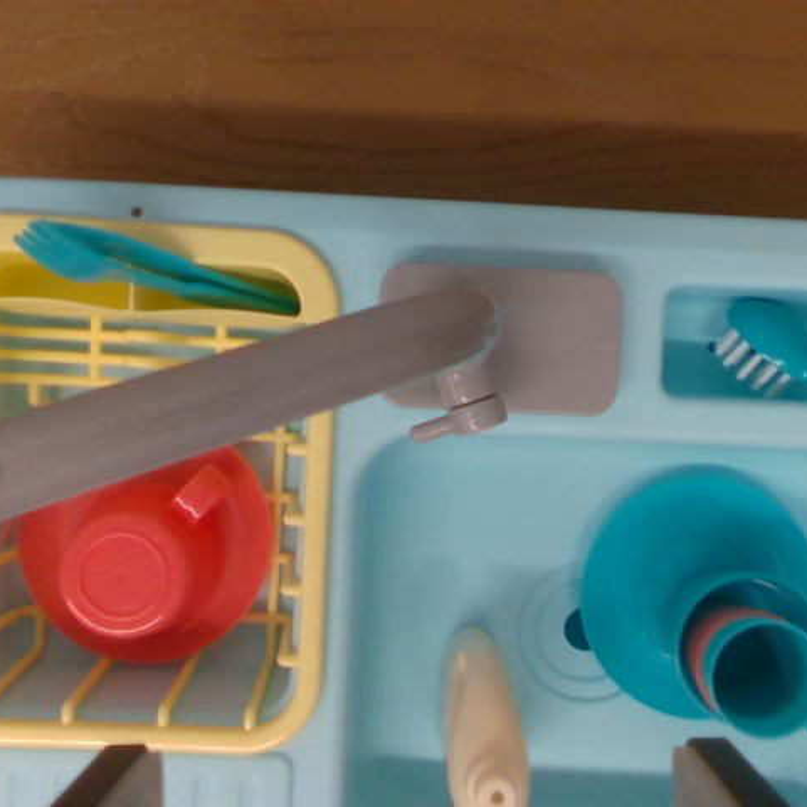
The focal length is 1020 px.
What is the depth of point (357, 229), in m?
0.371
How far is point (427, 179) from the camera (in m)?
0.471
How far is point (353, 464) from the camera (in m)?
0.368
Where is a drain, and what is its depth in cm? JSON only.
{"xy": [557, 656], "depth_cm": 43.8}
